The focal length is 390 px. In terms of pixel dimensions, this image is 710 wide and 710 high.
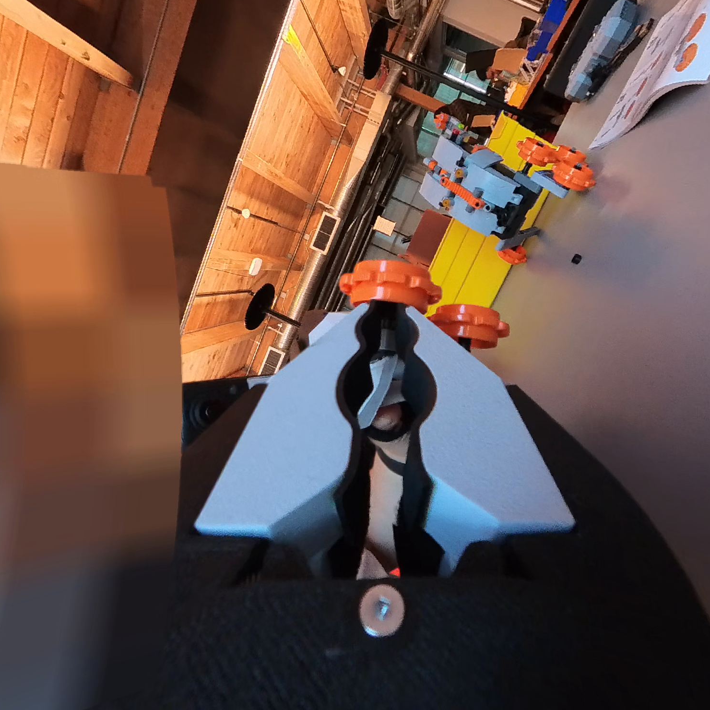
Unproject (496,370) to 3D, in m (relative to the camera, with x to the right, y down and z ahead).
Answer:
(0.139, 0.015, 0.366)

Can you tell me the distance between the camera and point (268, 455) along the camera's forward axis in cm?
7.9

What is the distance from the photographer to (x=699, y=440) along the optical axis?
0.116 m

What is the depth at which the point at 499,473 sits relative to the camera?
0.234ft

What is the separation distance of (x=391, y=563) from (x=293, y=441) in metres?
0.323

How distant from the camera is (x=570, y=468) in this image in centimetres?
7.1

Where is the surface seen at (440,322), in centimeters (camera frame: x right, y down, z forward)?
(3.5, -1.3, 15.3)

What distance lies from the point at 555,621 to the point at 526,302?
0.361 metres

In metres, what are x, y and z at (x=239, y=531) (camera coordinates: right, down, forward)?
(-0.019, 0.029, 0.067)

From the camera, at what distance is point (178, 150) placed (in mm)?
2889

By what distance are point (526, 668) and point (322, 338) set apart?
8.6 centimetres

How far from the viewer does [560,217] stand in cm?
38.5

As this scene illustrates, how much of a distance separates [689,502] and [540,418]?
0.074m

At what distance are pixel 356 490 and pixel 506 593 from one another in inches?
1.33

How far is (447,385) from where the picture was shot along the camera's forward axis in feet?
0.306

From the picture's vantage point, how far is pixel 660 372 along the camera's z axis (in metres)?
0.145

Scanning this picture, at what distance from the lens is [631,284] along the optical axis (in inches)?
7.66
